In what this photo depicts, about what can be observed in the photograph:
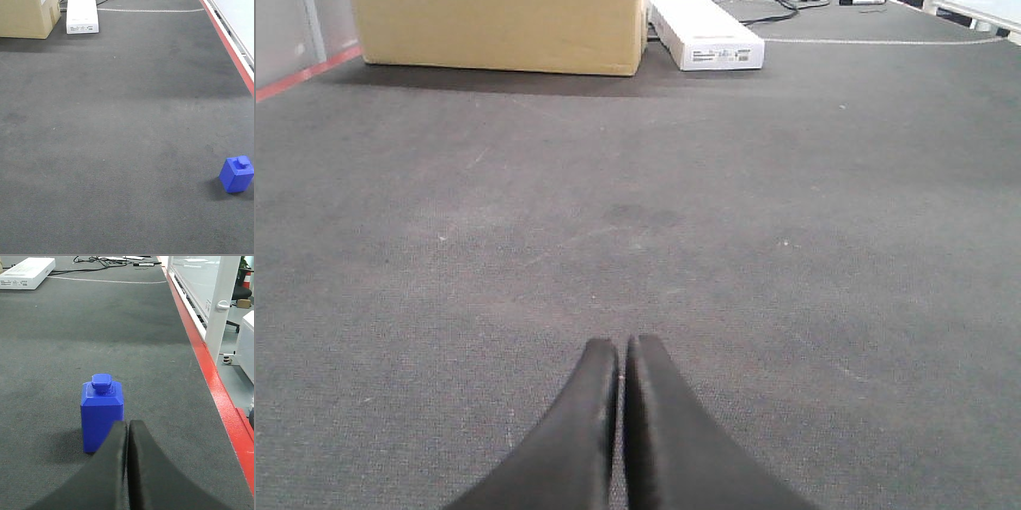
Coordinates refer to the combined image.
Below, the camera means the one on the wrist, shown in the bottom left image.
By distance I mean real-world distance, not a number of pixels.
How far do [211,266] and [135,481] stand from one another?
0.700 m

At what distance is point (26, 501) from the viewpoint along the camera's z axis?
0.845 feet

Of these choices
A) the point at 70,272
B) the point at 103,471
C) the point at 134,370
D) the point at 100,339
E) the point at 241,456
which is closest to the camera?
the point at 103,471

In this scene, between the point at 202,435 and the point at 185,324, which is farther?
the point at 185,324

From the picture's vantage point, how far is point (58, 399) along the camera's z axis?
0.401 metres

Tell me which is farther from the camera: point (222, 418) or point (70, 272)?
point (70, 272)

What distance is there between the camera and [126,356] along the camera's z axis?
540 millimetres

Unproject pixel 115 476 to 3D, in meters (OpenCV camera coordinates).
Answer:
(-0.003, 0.027, 0.076)

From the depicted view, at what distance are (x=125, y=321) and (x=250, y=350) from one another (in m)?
1.483

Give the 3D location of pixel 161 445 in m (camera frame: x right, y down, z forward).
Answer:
(0.042, 0.076, 0.324)

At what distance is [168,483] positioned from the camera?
0.073m

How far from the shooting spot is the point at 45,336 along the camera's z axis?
616 mm

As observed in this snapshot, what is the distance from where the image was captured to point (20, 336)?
0.610 m

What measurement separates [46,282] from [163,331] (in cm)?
71.6

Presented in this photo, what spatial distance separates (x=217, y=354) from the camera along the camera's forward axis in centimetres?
62.5

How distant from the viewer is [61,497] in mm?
67

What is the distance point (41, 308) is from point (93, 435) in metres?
0.635
